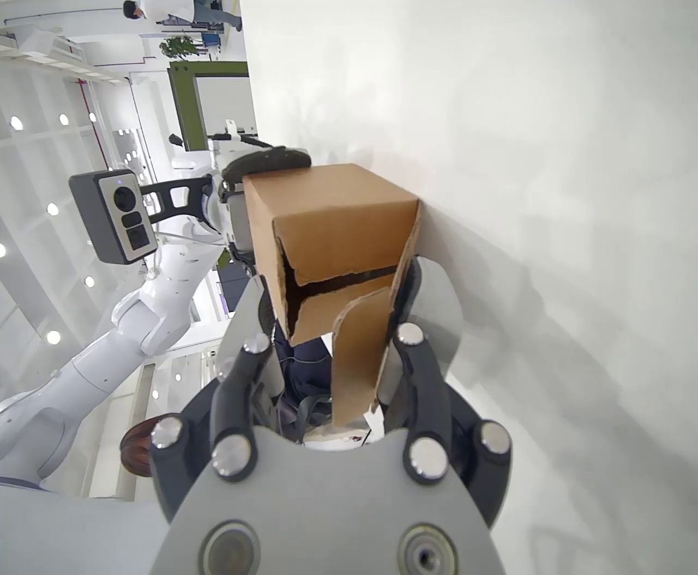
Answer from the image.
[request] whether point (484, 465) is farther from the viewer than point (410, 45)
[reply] no
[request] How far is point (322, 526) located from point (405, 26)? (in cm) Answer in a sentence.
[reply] My estimate is 18.7 cm.
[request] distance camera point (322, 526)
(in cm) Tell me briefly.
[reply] Somewhere near 4.6 cm.
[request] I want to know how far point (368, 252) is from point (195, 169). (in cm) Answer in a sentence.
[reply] It's about 24.7 cm.
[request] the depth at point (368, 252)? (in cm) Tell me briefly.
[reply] About 12.9 cm.
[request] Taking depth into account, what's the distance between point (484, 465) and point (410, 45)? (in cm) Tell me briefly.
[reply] approx 16.9 cm
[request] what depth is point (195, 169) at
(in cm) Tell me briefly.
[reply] Looks like 27.4 cm.
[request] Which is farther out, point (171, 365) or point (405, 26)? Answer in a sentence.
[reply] Point (171, 365) is more distant.
